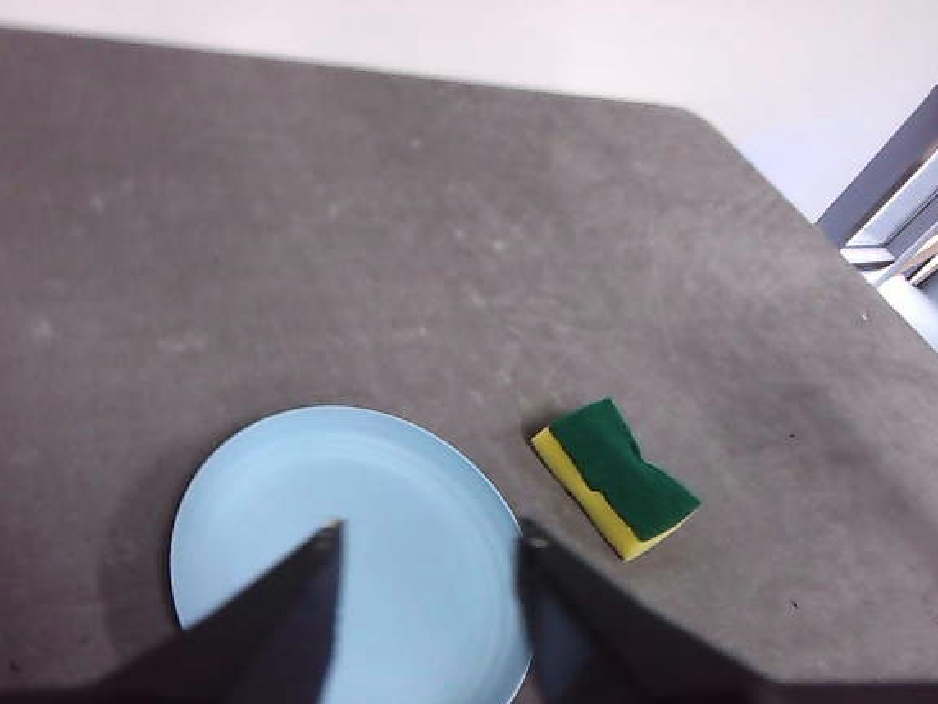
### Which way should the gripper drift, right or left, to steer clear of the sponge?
left

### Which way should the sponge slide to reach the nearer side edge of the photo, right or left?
right

